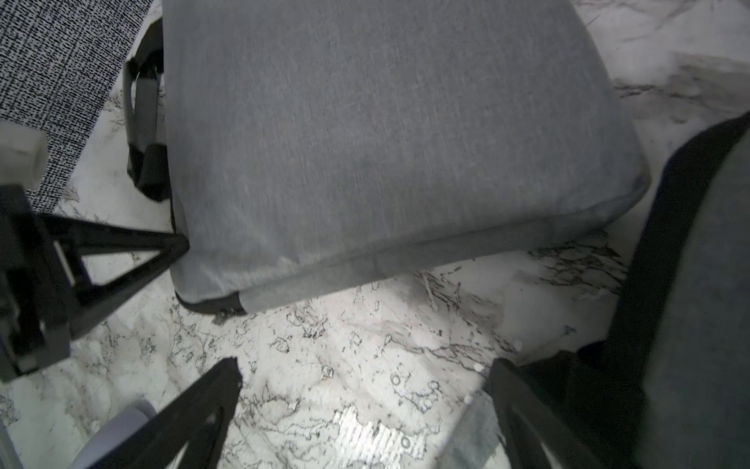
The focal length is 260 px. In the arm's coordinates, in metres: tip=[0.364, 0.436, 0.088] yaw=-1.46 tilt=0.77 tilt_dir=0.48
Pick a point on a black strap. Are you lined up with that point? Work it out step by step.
Black strap: pixel (144, 67)
Going straight down, the gripper lands at: (409, 349)
Error right in the picture ≈ -0.271 m
Error up in the picture ≈ 0.252 m
Picture right, in the arm's axes = (cos(yaw), sin(yaw)) = (cos(-1.46), sin(-1.46)) = (0.111, -0.994)
Picture up, in the arm's axes = (-sin(yaw), cos(yaw)) = (0.994, 0.111)
Move = error right · picture right + error up · picture up = -0.271 · (0.111, -0.994) + 0.252 · (0.994, 0.111) = (0.220, 0.297) m
Goal = tip + move = (0.364, 0.436) + (0.220, 0.297) = (0.584, 0.733) m
Distance to move = √(0.220² + 0.297²) = 0.370 m
Lined up (within 0.02 m)? 0.370 ≥ 0.02, so no
